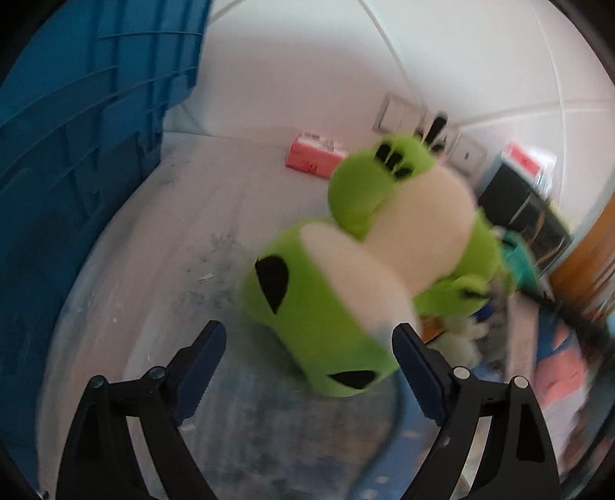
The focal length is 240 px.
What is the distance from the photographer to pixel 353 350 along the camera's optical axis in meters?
0.12

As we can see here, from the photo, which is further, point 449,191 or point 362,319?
point 449,191

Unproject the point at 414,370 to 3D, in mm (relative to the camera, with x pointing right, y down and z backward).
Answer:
(43, 45, -80)

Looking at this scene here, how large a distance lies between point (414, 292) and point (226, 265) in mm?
174

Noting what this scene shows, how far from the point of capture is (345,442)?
0.475ft

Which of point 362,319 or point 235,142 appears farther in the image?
point 235,142

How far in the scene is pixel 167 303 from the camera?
0.18 meters

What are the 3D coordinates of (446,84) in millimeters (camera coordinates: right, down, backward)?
(260, -324, -290)

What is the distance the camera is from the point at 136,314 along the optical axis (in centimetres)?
16.4

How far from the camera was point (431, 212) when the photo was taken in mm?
143

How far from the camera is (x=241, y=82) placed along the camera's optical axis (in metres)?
0.33

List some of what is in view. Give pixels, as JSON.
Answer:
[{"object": "blue crate", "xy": [77, 161]}]

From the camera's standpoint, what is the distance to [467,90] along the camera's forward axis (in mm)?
285

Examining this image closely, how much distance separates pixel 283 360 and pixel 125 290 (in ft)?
0.53

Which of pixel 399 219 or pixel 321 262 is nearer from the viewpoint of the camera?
pixel 321 262

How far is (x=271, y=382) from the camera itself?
166mm

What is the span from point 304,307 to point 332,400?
9.8 cm

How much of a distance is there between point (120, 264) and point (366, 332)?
0.774 ft
